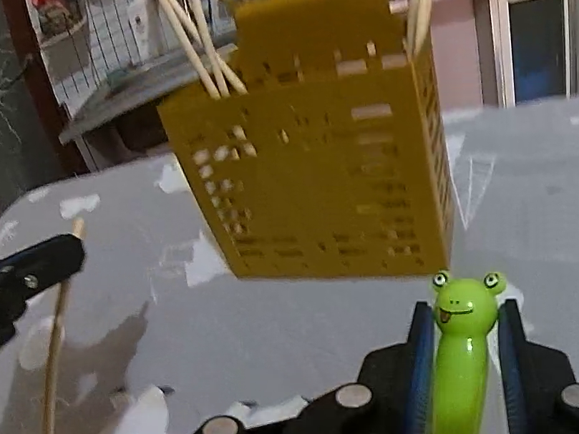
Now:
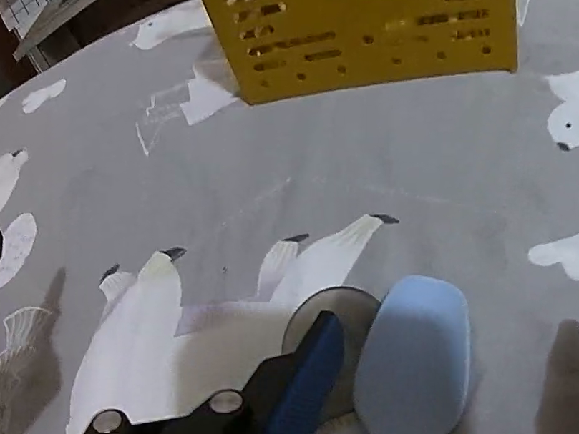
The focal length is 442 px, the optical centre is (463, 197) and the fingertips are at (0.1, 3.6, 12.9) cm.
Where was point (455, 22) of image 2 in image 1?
[391, 239]
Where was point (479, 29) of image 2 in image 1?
[411, 246]
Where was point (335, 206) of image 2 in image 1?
[280, 385]
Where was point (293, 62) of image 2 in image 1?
[267, 254]
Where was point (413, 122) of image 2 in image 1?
[351, 322]
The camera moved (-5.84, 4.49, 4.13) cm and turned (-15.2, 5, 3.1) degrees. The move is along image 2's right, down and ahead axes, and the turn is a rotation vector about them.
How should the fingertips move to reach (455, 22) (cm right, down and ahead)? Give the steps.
In image 1: (391, 239)
Lens distortion: small
Without the rotation = (391, 239) rotated by (15.2, -5, -3.1) degrees = (349, 126)
Parallax in x = 349 - 455 = -106 px
Pixels from centre = 349 - 463 = -114 px
Depth = (focal length * move right - pixels from centre * move ahead) / parallax = (442 * (-5.84) - (-114) * 4.13) / (-106) = (-2581.28 - (-470.82)) / (-106) = -2110.46 / (-106) = 19.9 cm
Right of the camera: about -0.4 cm
Down from the camera: about -8.4 cm
From the fingertips = (right, down, depth) - fingertips = (-0.4, -8.4, 19.9) - (0.1, 3.6, 12.9) = (-0.5, -12.0, 7.0) cm
Is that point where the fingertips would close? no
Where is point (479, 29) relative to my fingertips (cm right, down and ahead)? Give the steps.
In image 1: (411, 246)
Lens distortion: small
Without the rotation = (411, 246) rotated by (15.2, -5, -3.1) degrees = (370, 132)
Parallax in x = 370 - 479 = -109 px
Pixels from centre = 370 - 463 = -93 px
Depth = (focal length * move right - pixels from centre * move ahead) / parallax = (442 * (-5.84) - (-93) * 4.13) / (-109) = (-2581.28 - (-384.09)) / (-109) = -2197.19 / (-109) = 20.2 cm
Right of the camera: about 0.8 cm
Down from the camera: about -8.1 cm
From the fingertips = (right, down, depth) - fingertips = (0.8, -8.1, 20.2) - (0.1, 3.6, 12.9) = (0.7, -11.7, 7.3) cm
Is that point where the fingertips would close? no
